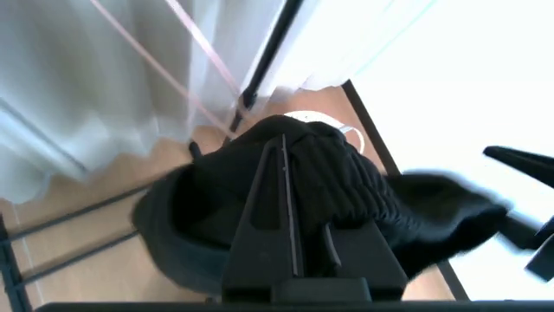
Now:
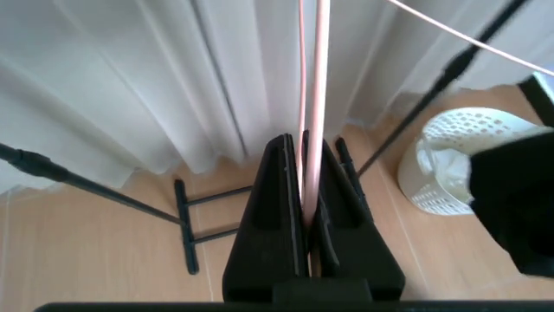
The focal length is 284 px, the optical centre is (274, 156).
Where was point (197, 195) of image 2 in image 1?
[23, 225]
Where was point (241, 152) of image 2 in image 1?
[76, 171]
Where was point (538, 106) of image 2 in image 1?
[356, 104]
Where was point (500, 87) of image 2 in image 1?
[330, 89]
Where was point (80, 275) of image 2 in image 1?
out of view
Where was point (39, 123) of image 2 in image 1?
out of view
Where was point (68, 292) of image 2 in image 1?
out of view
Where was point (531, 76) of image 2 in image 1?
[349, 80]
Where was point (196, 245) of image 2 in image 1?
[27, 286]
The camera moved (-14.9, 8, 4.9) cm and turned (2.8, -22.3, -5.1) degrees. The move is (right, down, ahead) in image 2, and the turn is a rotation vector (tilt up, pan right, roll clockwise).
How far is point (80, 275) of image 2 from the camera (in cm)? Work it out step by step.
Same point in image 1: out of view, so can't triangulate
Estimated depth ≈ 116.7 cm
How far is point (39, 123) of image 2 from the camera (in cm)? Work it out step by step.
Same point in image 1: out of view, so can't triangulate
Estimated depth ≈ 76.6 cm
